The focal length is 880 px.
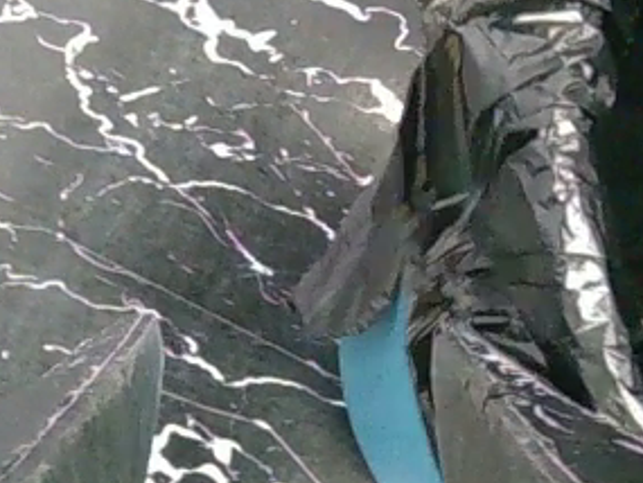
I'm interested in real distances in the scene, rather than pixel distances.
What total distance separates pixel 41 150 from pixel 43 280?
0.058m

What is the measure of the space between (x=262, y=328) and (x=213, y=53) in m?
0.129

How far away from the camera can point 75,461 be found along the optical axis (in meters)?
0.092

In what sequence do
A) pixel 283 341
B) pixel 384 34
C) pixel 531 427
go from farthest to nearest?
pixel 384 34, pixel 283 341, pixel 531 427

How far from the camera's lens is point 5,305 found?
0.365 m

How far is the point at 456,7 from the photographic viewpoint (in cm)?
15.3

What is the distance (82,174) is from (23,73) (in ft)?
0.177

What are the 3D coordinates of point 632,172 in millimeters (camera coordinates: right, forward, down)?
(114, 322, -25)

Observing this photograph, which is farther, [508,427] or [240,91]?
[240,91]

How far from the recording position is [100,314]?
0.372 m

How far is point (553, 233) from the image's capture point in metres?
0.126

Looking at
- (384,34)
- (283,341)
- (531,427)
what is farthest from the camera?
(384,34)

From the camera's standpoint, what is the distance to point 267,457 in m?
0.372

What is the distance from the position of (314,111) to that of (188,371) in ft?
0.433

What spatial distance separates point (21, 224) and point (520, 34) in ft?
0.921

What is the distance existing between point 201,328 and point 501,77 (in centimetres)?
25.7

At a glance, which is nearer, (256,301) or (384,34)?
(256,301)

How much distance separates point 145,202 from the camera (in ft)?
1.264

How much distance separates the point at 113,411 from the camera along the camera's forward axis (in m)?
0.108

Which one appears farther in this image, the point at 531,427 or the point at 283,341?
the point at 283,341

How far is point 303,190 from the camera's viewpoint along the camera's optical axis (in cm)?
40.0

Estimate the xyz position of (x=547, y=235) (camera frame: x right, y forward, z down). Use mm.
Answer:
(32, 126, -1)

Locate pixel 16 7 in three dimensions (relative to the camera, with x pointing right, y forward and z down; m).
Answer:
(-0.138, 0.393, -0.106)
